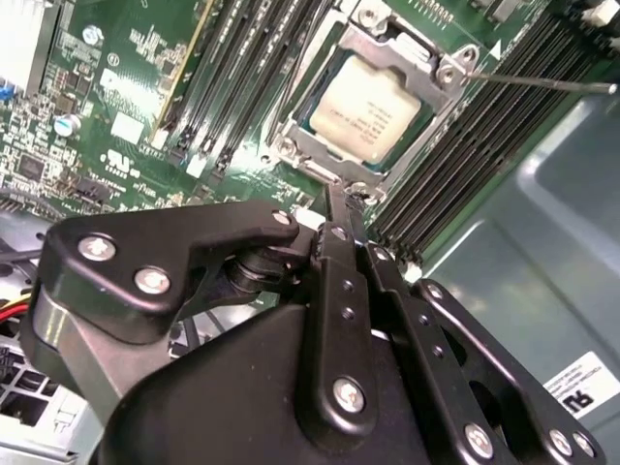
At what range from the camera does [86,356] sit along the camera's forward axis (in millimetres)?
64

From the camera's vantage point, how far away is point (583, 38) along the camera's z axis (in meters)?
0.171

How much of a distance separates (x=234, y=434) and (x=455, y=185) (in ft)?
0.617

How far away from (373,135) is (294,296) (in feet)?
0.354

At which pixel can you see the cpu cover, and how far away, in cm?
(433, 118), 18.8 cm

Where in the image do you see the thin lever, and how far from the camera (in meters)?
[542, 81], 0.137 meters

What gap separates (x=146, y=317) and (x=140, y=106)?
15.1cm

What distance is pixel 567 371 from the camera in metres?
0.142

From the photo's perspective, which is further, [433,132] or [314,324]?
[433,132]

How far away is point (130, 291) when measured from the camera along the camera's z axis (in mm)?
64

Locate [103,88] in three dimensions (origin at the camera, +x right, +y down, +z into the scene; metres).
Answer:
(-0.097, -0.067, 0.179)

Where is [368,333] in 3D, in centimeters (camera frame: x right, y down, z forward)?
(1.3, 2.2, 8.0)

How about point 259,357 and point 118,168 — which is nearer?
point 259,357

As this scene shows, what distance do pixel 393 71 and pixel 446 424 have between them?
151 mm

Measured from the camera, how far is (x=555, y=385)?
14.4 centimetres

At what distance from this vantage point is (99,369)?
0.062m

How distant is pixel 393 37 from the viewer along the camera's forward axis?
0.169 meters

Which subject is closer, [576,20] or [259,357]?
[259,357]

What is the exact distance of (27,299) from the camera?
20.0 centimetres
